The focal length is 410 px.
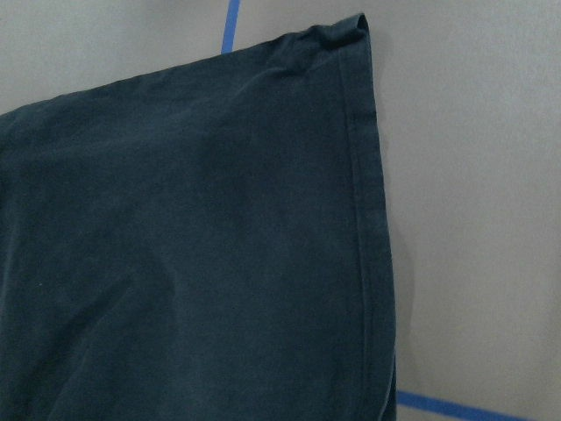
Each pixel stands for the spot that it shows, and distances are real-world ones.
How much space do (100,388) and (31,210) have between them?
170 millimetres

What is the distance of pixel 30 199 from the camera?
370 mm

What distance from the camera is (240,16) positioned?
0.340 meters

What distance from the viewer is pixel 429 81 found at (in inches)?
11.33

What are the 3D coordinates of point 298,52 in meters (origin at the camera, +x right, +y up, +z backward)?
(0.013, 0.121, -0.312)

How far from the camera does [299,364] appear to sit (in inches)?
11.40

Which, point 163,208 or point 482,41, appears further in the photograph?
point 163,208

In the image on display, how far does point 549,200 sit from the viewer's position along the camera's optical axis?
0.259 m

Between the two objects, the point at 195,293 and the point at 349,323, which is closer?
the point at 349,323

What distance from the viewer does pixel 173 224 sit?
330mm

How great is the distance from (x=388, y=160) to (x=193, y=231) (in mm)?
160

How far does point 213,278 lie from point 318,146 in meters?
0.129

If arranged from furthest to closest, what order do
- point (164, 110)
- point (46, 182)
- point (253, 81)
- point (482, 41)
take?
point (46, 182)
point (164, 110)
point (253, 81)
point (482, 41)

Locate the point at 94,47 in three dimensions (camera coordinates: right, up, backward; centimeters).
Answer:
(-17.6, 15.2, -38.0)

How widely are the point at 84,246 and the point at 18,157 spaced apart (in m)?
0.110

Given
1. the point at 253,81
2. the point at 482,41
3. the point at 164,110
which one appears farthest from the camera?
the point at 164,110

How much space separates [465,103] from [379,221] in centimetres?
10.0

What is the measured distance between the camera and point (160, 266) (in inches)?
13.00

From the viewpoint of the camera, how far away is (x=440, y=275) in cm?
27.2

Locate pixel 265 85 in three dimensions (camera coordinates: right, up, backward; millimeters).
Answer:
(-13, 96, -316)

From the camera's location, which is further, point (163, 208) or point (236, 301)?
point (163, 208)

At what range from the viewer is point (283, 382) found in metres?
0.292

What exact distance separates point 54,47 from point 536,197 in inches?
17.11
